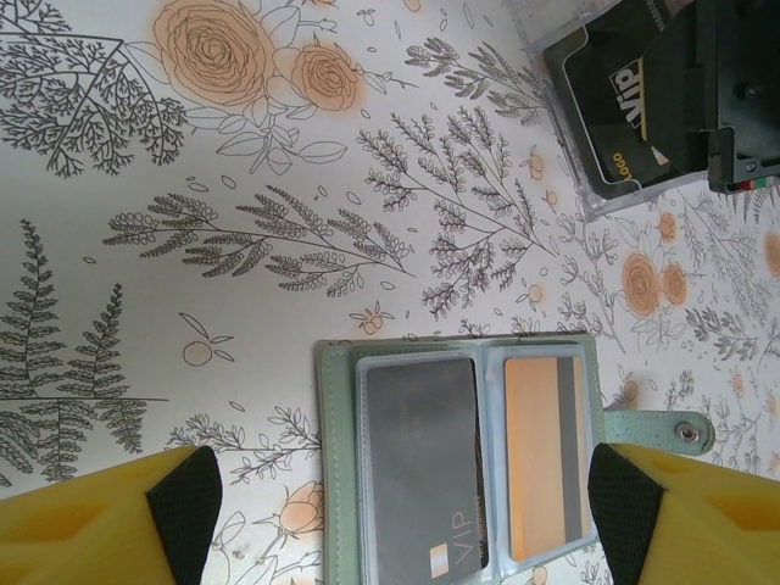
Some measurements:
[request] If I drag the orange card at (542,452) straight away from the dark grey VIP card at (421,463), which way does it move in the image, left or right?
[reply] right
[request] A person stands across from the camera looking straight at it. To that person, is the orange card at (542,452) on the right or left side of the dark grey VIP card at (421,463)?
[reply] left
